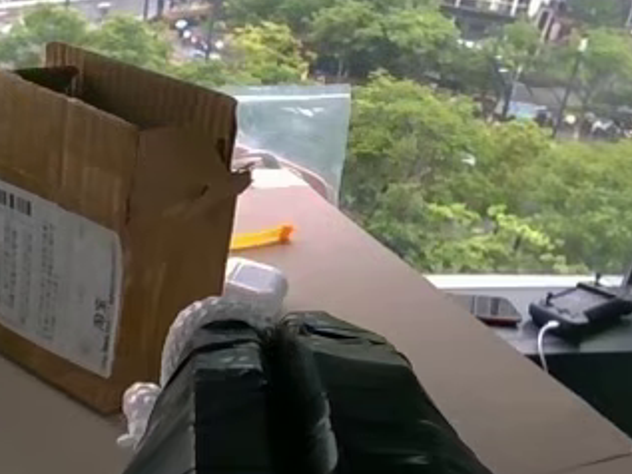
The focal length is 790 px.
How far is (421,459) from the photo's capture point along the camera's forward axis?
66 millimetres

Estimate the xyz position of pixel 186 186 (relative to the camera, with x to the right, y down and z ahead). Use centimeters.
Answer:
(-5.2, -2.0, 30.6)

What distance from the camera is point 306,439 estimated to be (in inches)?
2.73

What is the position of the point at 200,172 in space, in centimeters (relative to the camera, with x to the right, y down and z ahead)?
(-4.7, -2.6, 31.3)

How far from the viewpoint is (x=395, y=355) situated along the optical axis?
8.3cm

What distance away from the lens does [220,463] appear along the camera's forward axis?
62 millimetres

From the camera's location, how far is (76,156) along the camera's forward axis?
0.287m

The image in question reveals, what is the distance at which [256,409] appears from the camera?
0.070m

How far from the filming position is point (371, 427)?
0.221 feet

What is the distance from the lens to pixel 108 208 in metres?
0.288

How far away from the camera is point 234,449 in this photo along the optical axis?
0.064m

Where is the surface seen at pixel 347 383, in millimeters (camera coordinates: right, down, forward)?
(3, 14, 73)
